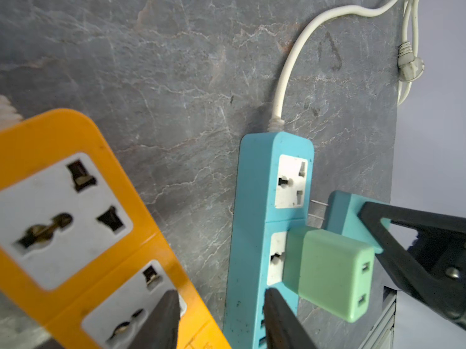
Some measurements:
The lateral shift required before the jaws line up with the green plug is 2.6 inches to the right.
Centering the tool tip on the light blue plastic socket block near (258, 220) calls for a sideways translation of 1.1 inches to the right.
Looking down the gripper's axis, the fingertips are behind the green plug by 1.1 inches.
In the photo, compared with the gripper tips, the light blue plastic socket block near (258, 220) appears higher.
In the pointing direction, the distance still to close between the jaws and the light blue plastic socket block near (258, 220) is 2.0 inches.
